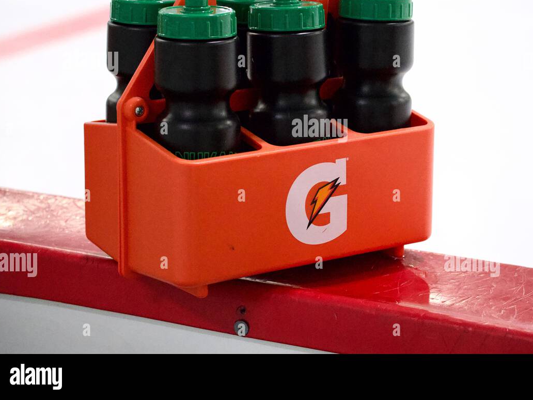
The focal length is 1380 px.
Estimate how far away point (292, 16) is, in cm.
128.8
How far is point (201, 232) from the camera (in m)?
1.268
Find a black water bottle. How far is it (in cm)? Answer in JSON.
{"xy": [197, 78], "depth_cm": 123.8}
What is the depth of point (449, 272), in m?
1.418
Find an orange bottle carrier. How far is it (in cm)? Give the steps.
Pixel: (259, 180)
Edge pixels: (87, 206), (433, 128)
Size in the image = sqrt((433 - 87)**2 + (206 - 128)**2) = 355 px
Actual size ~ 33.9 cm
Distance = focal length * actual size / size in the image = 1380 * 33.9 / 355 = 131.8 cm
